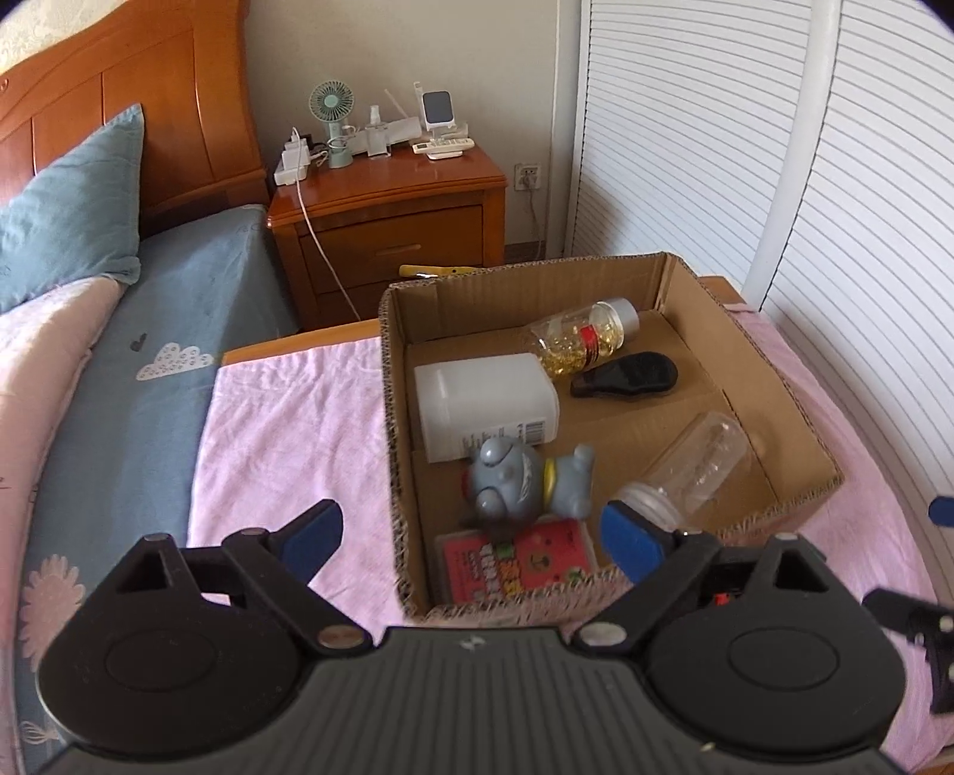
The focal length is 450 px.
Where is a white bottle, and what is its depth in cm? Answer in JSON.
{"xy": [486, 403], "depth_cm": 26.1}
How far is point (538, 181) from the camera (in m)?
1.23
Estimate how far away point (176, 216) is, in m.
0.79
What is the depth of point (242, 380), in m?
0.36
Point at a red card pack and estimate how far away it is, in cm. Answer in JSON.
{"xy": [519, 564], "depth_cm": 23.1}
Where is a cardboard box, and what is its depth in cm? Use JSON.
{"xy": [770, 370], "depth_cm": 24.8}
